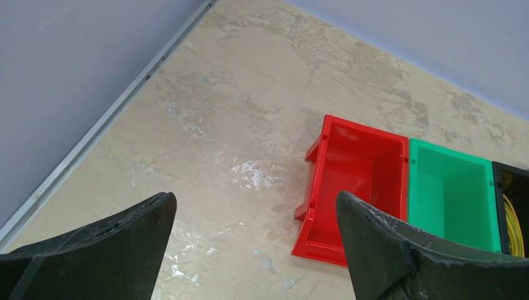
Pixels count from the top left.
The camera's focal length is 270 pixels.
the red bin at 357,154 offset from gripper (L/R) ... right by 143 millimetres
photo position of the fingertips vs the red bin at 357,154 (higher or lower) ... lower
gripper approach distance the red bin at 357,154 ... 192 millimetres
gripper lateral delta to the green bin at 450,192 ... right by 287 millimetres
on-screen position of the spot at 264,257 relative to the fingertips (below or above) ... below
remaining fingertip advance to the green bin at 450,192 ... 148 millimetres
